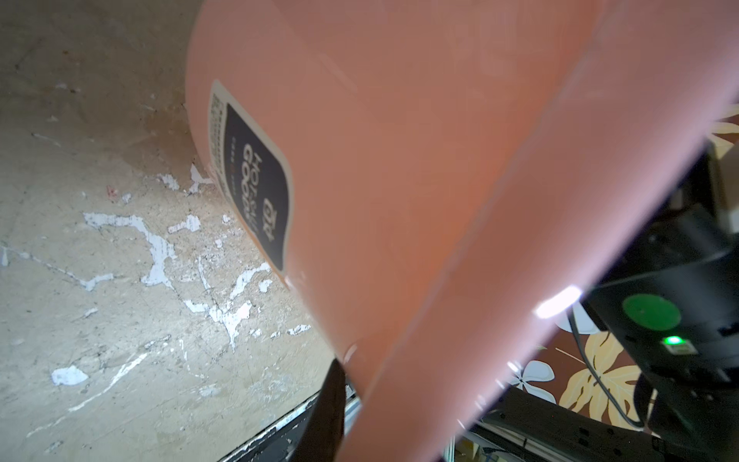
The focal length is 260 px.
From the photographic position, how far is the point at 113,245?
0.184 meters

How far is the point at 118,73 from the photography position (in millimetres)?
180

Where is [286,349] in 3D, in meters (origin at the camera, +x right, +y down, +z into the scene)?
(-0.095, 0.135, 0.304)

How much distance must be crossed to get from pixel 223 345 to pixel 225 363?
18 millimetres

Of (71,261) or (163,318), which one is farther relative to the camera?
(163,318)

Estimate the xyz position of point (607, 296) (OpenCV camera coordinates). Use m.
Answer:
(0.101, 0.027, 0.108)

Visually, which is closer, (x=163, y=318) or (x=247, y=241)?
(x=163, y=318)

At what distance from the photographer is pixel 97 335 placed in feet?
0.594

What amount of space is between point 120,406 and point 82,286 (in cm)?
9.1

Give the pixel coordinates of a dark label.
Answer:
(256,180)

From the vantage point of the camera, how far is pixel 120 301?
7.45 inches

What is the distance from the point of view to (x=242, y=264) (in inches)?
10.10

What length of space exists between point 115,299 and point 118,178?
8.2 centimetres

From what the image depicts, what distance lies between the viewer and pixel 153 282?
20.3cm

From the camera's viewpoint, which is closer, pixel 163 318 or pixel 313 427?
pixel 313 427

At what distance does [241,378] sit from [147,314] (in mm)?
112

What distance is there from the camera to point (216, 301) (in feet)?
0.791

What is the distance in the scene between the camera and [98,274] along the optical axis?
0.179m
